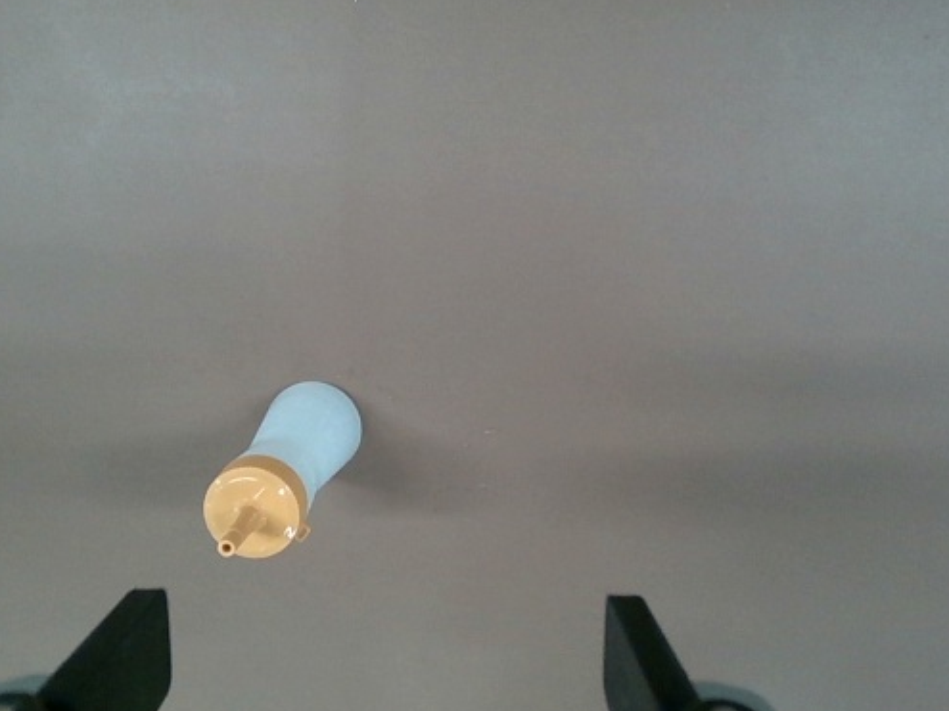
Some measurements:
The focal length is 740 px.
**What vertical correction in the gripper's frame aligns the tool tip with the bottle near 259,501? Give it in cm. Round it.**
5 centimetres down.

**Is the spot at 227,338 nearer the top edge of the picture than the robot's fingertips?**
Yes.

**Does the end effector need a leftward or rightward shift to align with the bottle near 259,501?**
Left.

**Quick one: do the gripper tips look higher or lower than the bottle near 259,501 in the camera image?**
Lower.

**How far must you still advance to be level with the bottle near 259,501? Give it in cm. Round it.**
About 22 centimetres.

